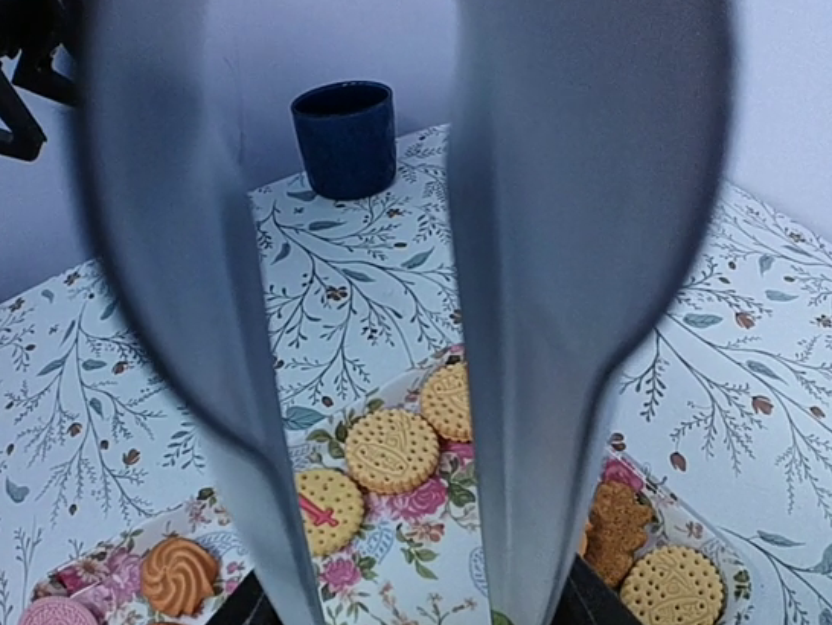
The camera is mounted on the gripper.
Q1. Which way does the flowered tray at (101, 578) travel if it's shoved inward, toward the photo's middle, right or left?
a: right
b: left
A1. a

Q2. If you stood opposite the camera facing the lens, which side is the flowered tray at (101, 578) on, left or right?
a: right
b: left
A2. a

